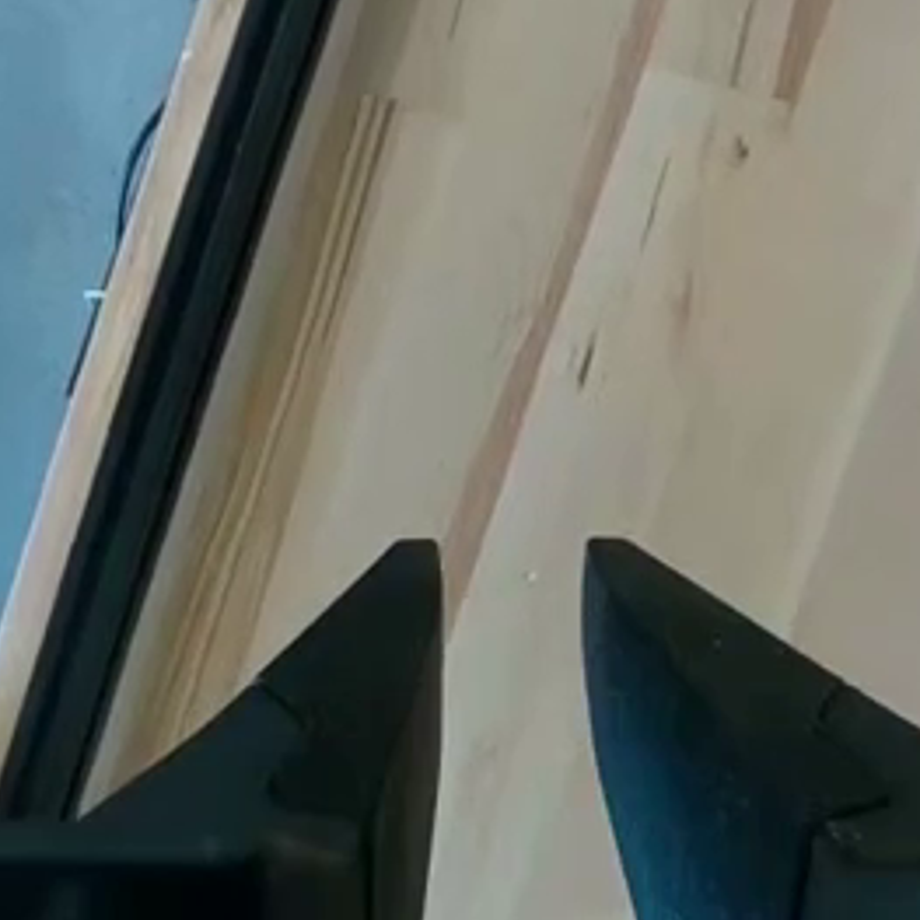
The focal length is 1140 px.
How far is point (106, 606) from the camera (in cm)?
35.6
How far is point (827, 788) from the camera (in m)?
0.06
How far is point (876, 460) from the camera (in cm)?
31.1
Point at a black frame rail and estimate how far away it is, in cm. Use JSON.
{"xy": [211, 285], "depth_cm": 35.2}
